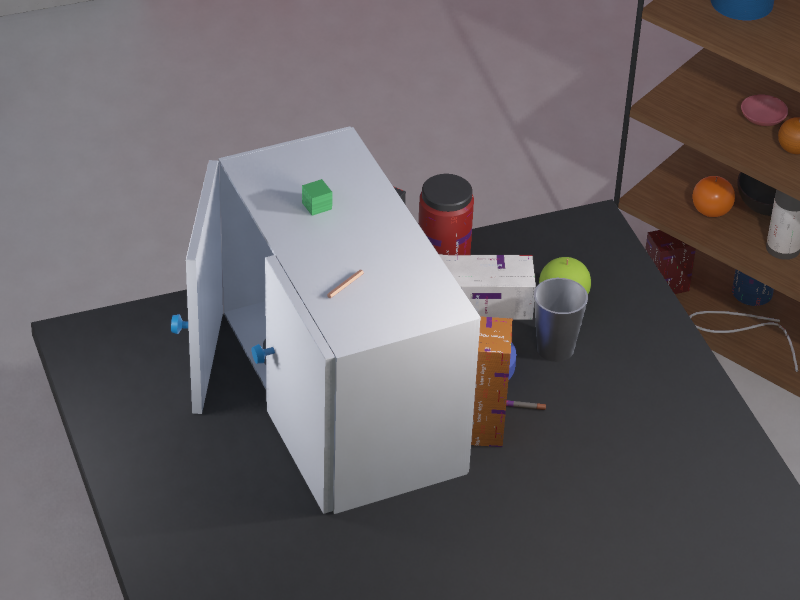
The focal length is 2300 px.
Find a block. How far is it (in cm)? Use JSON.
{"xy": [317, 197], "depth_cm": 316.1}
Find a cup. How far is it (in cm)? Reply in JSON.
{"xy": [558, 317], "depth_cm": 333.4}
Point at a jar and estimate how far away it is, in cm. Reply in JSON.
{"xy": [447, 213], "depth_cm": 346.2}
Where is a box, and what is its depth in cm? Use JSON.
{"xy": [491, 381], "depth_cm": 318.8}
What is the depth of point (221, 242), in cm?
336.7
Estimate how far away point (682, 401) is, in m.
3.355
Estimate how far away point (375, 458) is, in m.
3.130
